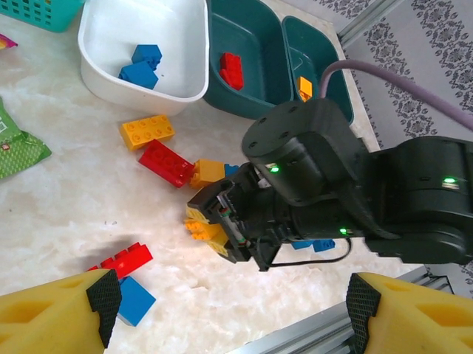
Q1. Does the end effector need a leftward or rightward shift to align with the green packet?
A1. left

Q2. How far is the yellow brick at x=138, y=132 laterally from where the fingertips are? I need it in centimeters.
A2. left: 12.2 centimeters

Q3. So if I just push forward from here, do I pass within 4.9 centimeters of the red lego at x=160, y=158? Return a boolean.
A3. false

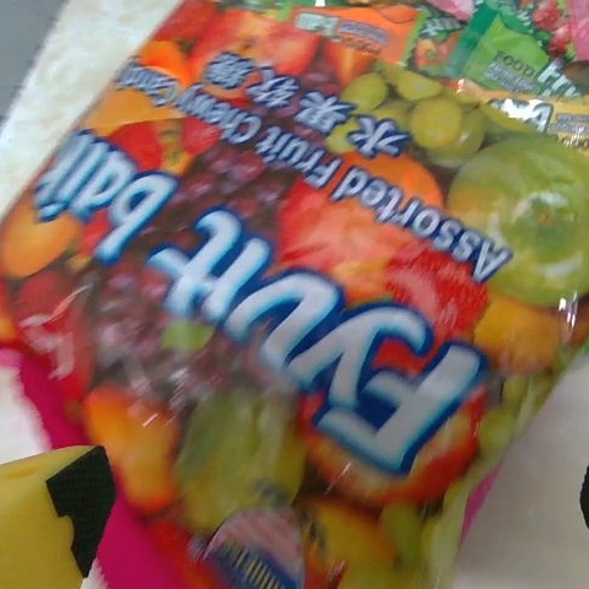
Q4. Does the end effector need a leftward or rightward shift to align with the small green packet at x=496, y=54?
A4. right

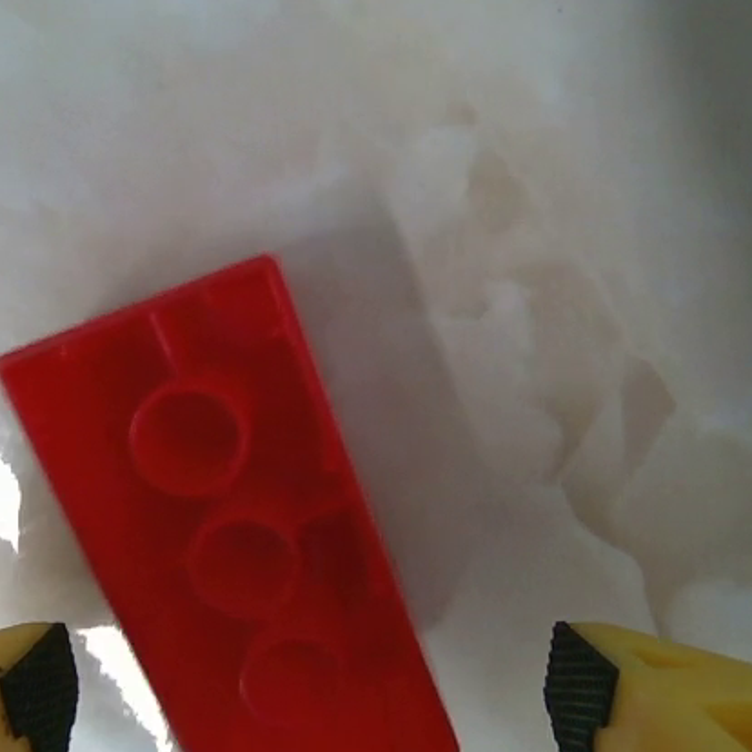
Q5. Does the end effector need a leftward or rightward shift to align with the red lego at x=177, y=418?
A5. left

